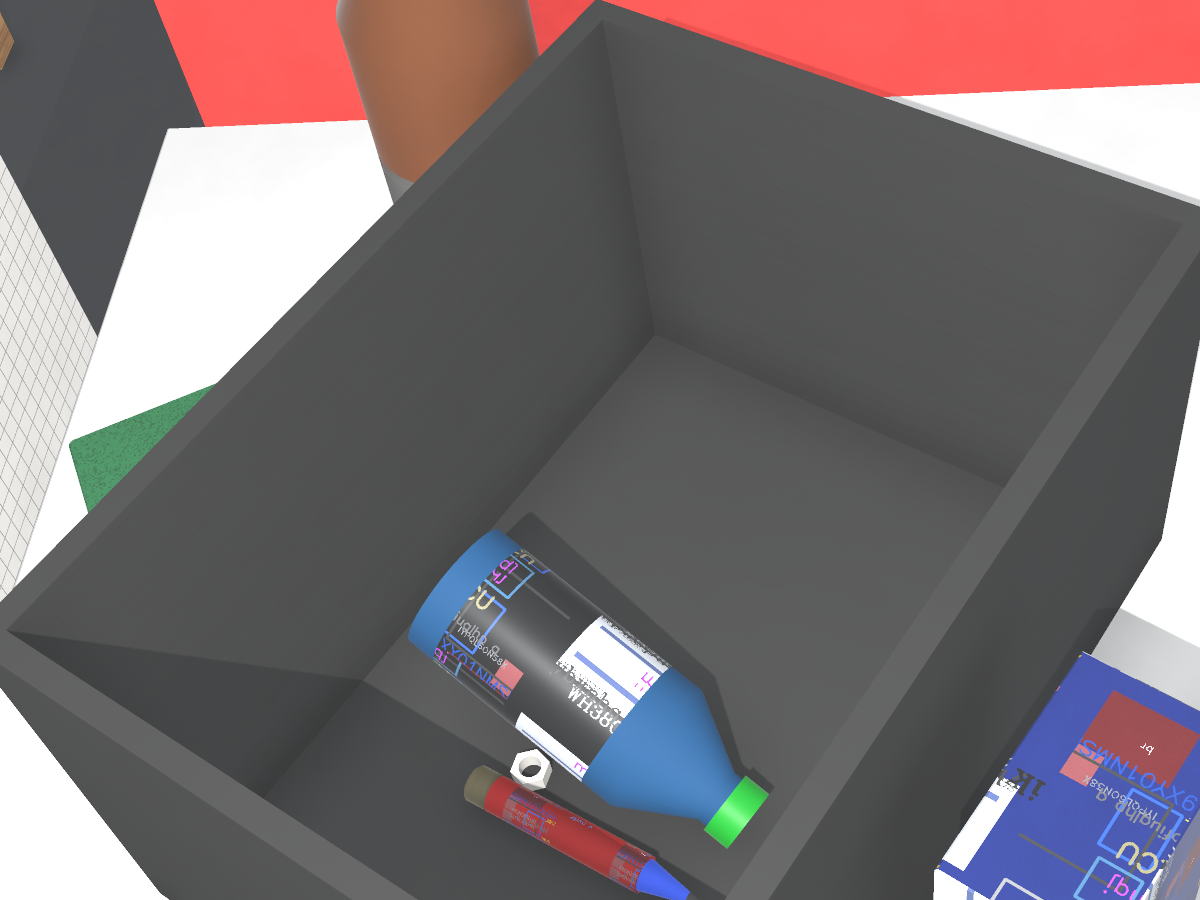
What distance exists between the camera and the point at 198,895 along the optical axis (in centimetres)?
76.0

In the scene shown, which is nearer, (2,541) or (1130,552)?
(1130,552)

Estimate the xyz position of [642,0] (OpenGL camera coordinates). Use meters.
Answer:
(0.027, 0.282, -1.133)

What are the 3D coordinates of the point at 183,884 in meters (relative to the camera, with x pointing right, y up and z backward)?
(-0.176, -0.184, -0.763)

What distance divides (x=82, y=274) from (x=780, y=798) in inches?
73.38

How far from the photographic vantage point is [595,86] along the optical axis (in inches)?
32.98

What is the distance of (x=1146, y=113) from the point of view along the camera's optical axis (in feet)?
3.436

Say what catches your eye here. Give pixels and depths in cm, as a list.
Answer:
- nut [528,761]: 83.4 cm

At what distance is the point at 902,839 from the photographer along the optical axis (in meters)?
0.669

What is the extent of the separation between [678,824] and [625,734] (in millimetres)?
66

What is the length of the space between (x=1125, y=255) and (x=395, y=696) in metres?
0.394

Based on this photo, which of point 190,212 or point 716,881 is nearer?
point 716,881

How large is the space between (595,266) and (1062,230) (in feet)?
0.830

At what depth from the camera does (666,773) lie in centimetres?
77.2

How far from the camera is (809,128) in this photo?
2.588ft

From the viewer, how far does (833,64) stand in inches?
45.69

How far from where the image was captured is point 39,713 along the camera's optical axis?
26.37 inches

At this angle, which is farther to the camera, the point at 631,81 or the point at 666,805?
the point at 631,81
